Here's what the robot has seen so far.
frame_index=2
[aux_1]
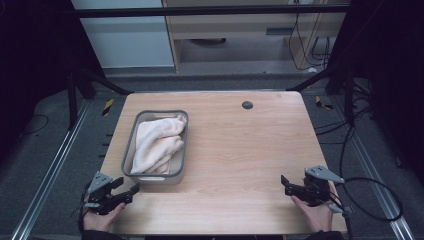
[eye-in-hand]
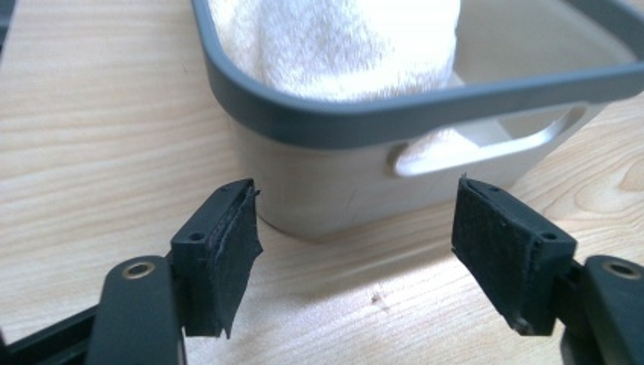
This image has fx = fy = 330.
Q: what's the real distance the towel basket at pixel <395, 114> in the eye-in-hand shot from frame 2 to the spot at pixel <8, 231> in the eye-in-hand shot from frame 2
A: Roughly 17.3 centimeters.
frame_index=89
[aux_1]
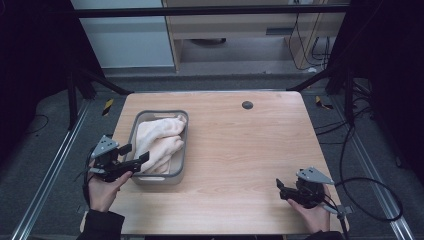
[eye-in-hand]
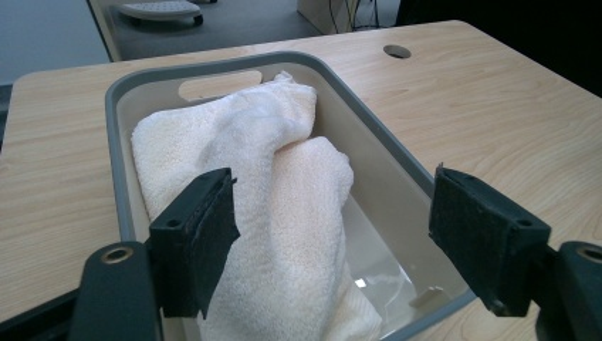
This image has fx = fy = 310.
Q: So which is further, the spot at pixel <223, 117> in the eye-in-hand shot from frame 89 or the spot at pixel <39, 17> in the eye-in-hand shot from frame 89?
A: The spot at pixel <39, 17> in the eye-in-hand shot from frame 89.
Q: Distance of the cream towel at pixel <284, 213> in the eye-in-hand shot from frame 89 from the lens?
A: Roughly 20.0 centimeters.
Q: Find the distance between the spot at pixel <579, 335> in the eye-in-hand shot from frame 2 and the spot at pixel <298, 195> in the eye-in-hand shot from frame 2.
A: Roughly 9.1 centimeters.
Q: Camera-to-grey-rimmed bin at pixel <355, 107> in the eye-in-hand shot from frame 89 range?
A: Roughly 26.8 centimeters.
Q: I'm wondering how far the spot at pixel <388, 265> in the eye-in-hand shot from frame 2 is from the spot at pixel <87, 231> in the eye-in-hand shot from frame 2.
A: Roughly 14.1 centimeters.
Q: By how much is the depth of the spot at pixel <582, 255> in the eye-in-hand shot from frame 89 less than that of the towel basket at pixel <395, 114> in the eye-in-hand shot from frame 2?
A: 3.1 centimeters.
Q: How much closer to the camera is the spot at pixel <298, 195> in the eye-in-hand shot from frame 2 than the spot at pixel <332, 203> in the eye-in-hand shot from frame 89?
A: 7.2 centimeters.
